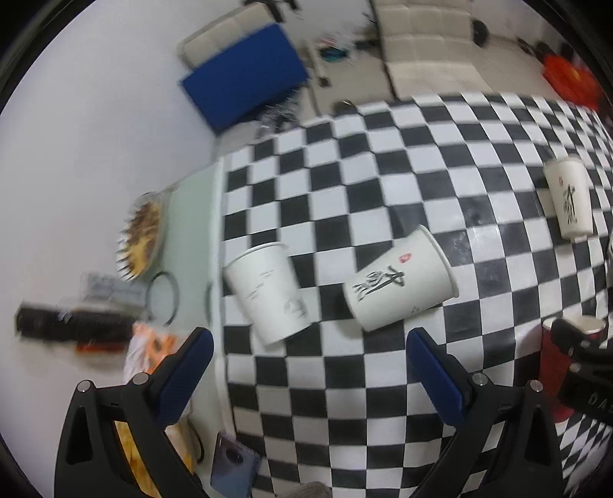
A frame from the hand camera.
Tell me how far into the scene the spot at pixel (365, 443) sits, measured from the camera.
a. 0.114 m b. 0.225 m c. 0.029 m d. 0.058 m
b
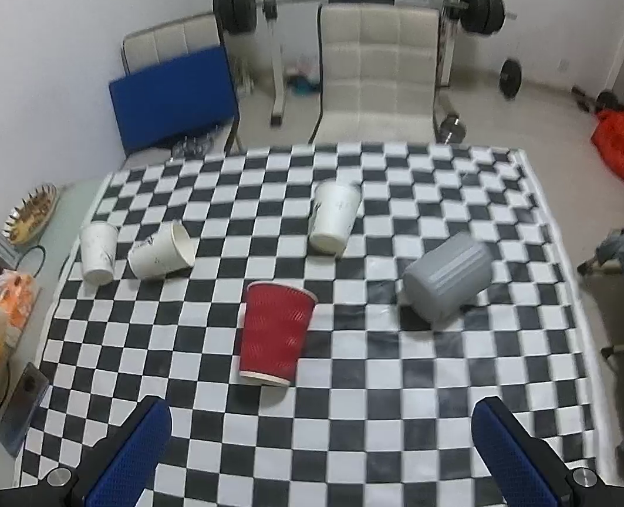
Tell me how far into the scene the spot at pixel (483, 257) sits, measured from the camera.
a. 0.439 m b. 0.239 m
a
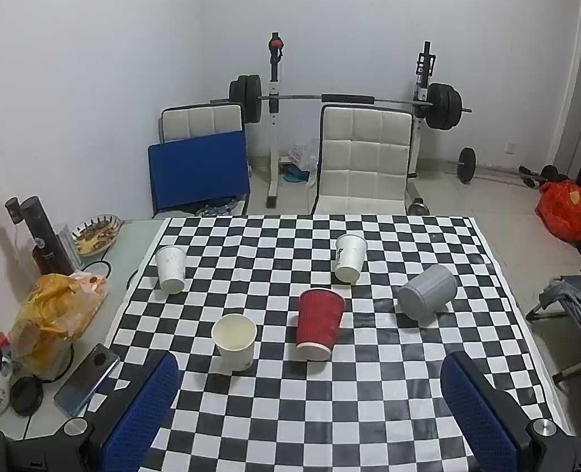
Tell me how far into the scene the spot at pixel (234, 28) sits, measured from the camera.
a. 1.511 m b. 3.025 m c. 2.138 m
c
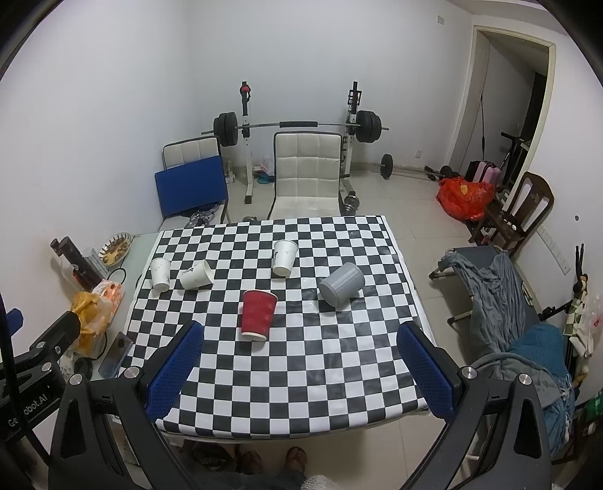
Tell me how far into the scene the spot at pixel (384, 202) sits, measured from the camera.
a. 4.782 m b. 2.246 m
b
